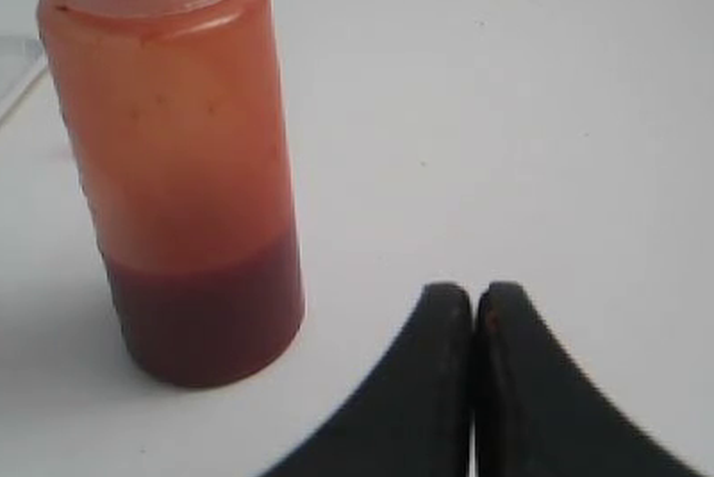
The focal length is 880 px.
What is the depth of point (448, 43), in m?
0.575
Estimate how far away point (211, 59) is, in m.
0.264
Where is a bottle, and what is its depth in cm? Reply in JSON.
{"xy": [179, 129], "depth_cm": 27.1}
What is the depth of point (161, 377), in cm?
33.2
